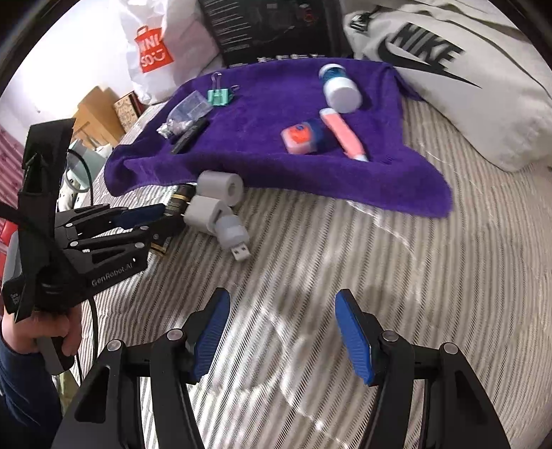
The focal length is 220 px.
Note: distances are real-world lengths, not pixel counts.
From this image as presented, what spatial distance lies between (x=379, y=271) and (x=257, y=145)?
16.7cm

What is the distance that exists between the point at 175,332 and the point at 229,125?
24.5 cm

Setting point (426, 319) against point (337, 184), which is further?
point (337, 184)

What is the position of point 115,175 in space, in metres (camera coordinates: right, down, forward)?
(-0.219, -0.070, 0.234)

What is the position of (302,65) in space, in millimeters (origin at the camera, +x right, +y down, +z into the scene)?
(35, -226, 247)

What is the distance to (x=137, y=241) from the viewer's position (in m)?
0.14

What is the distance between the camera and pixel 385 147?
0.16 m

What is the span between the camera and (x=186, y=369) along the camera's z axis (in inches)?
2.32

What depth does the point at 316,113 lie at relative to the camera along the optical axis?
0.22m

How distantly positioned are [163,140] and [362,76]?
294 millimetres

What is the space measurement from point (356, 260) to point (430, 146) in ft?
0.49

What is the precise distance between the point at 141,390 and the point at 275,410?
131 mm

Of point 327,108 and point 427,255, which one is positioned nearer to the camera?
point 427,255

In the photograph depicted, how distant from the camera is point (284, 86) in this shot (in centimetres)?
26.6

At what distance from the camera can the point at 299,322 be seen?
13.4 cm

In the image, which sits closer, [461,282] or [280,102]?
[461,282]

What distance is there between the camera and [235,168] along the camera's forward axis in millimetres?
177

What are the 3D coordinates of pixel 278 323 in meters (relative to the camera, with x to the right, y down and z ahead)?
(0.002, 0.067, 0.137)

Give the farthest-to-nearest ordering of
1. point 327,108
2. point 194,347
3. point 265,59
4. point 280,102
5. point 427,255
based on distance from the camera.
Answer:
point 265,59 > point 280,102 > point 327,108 > point 427,255 > point 194,347

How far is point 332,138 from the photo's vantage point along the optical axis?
194mm

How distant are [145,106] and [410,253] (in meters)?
0.92

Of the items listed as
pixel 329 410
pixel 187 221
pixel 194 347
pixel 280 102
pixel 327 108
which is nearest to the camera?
pixel 194 347

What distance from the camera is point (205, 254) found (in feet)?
0.58
